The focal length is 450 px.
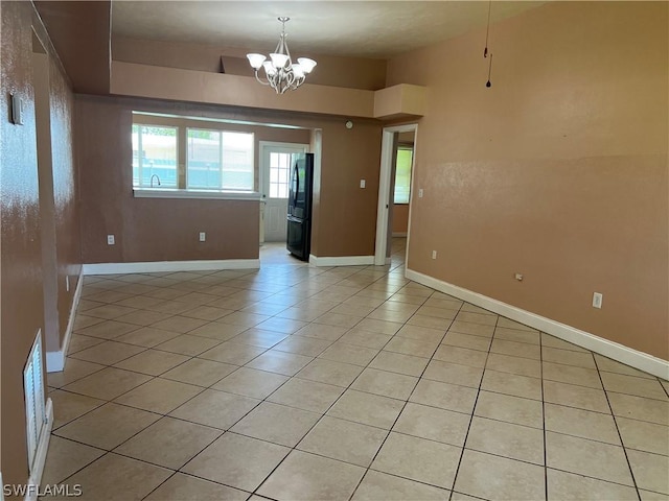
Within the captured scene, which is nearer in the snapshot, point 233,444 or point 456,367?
point 233,444

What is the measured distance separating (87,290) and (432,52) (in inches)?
189

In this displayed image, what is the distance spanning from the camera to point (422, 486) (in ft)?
6.20

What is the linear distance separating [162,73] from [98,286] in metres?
2.49

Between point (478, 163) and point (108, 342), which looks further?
point (478, 163)

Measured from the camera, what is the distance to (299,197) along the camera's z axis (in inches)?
275

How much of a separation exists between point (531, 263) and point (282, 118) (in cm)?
363

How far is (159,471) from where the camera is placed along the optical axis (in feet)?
6.27

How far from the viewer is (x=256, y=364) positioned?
3.04m

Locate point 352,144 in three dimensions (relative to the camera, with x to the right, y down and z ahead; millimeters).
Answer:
(264, -1532, 6438)

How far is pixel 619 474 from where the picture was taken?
204cm

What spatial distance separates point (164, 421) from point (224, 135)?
6466 millimetres

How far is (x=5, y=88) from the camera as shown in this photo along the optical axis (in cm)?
137

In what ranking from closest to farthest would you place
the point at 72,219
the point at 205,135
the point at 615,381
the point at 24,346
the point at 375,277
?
the point at 24,346
the point at 615,381
the point at 72,219
the point at 375,277
the point at 205,135

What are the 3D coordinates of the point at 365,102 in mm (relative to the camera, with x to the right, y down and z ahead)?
(419, -2009, 6055)

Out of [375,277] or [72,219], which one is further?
[375,277]

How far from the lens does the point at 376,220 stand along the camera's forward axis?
6.77 meters

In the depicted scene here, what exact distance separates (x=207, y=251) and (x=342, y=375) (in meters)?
3.54

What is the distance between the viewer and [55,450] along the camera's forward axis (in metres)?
2.02

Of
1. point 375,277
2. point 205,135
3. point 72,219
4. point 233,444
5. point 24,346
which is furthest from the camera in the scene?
point 205,135

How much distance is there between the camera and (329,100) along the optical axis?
5.86 metres

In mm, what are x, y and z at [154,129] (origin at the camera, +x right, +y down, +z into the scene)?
(-3067, -2054, 7582)

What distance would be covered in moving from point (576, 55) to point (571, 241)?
1539mm
